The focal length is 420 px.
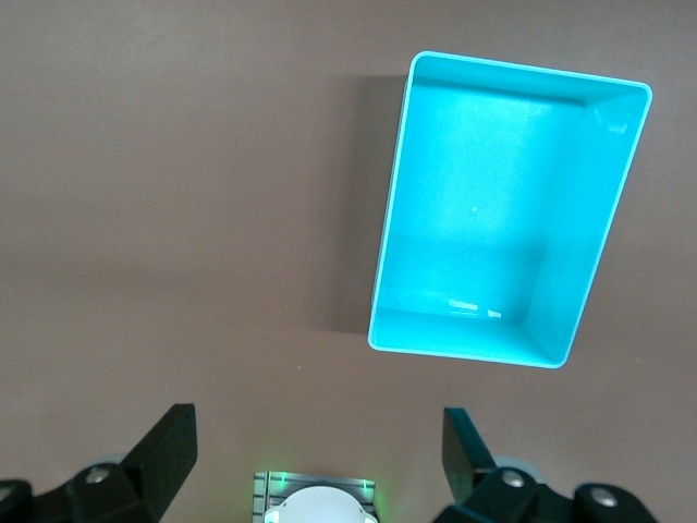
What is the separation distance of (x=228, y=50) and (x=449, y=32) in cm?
25.6

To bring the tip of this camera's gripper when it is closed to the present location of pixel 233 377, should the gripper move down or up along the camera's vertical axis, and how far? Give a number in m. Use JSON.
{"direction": "down", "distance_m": 0.108}

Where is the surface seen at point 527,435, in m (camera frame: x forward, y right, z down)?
(0.656, 0.276, 0.270)

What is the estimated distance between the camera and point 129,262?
561 mm

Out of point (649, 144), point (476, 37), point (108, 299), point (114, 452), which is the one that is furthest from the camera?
point (114, 452)

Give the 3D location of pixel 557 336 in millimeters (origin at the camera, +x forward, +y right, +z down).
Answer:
(505, 248, 88)

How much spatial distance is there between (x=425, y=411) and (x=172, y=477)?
56.0 cm

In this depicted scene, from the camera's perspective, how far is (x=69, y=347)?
1.964 feet

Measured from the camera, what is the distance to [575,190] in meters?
0.50

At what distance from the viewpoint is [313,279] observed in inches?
22.52

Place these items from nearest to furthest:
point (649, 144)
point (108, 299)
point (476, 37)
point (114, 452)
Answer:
1. point (476, 37)
2. point (649, 144)
3. point (108, 299)
4. point (114, 452)

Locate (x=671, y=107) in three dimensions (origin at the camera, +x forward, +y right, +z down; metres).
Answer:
(0.509, 0.390, -0.190)

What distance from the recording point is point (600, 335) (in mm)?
603

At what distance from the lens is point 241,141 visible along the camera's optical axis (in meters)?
0.52

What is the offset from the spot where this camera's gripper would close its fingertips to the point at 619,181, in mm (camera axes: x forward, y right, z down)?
(257, 281, -142)

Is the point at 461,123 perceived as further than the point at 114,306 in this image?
No

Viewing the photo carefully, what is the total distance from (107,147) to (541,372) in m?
0.67

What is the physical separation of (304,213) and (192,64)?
216mm

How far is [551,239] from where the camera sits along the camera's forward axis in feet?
1.79

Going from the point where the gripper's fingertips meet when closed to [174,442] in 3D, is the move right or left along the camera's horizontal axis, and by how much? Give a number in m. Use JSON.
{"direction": "left", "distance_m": 0.045}

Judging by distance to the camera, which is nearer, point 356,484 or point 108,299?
point 108,299

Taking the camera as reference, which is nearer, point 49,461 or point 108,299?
point 108,299

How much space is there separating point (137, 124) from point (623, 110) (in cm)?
54.4

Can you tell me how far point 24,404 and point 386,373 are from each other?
1.788 ft

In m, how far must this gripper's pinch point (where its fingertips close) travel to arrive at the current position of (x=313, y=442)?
0.54

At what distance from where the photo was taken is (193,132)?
0.51 metres

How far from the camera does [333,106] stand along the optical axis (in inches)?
19.89
